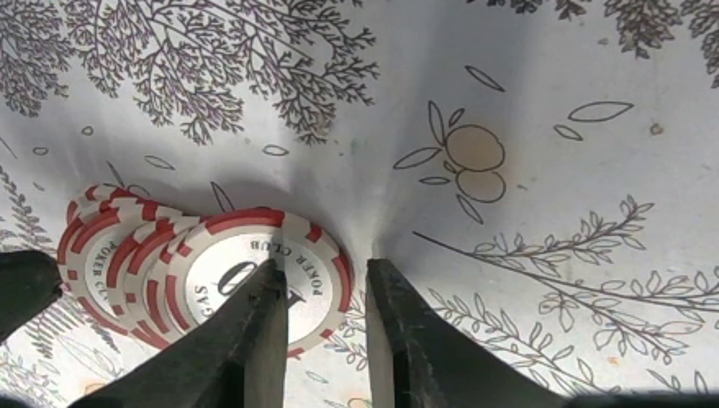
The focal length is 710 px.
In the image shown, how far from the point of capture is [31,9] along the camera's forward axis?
0.14m

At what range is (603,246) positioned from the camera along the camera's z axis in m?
0.12

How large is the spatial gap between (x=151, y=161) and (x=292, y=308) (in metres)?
0.05

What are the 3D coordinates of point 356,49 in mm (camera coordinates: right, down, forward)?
(-1, -26, 119)

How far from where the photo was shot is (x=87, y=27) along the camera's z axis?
13.9cm

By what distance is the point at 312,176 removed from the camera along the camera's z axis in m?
0.14

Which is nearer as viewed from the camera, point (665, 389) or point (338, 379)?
point (665, 389)

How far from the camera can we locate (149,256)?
153 millimetres

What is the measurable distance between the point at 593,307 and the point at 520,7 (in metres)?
0.06

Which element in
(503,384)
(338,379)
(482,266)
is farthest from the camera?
(338,379)

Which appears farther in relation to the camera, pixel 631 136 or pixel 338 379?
pixel 338 379

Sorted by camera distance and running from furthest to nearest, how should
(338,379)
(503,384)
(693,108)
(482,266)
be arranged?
(338,379), (482,266), (693,108), (503,384)

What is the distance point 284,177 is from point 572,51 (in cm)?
6.4

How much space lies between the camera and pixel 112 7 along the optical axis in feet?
0.44

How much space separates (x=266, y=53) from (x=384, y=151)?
28mm

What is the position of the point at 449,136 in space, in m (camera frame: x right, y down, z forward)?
(0.015, -0.012, 0.122)

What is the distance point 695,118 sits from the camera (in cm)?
10.4

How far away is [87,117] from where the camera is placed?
15.8 cm

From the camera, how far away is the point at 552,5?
0.10 m

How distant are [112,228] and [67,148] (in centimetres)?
2.7

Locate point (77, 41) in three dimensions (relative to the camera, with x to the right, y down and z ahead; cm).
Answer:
(-5.8, -3.4, 14.3)

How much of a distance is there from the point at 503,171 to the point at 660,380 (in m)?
0.06
